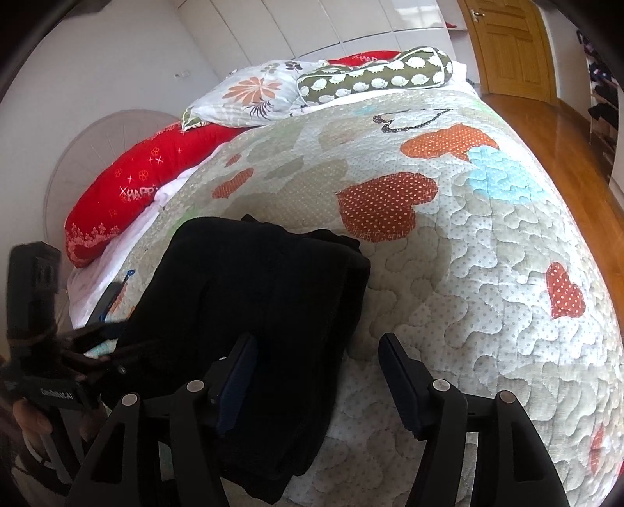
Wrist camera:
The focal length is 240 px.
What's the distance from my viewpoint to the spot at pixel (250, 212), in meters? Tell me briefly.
The spot at pixel (250, 212) sits 0.29 m from the camera.

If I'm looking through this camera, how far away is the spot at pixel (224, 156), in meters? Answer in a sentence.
Along the camera's viewing axis, the spot at pixel (224, 156) is 0.54 m out.

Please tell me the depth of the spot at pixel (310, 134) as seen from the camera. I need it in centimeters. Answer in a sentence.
Relative to the camera, the spot at pixel (310, 134) sits at a depth of 38 cm.

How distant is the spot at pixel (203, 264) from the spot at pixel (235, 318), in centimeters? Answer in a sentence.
The spot at pixel (203, 264) lies at a distance from the spot at pixel (235, 318) of about 5 cm.

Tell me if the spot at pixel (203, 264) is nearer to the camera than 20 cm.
yes

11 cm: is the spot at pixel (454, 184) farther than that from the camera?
yes

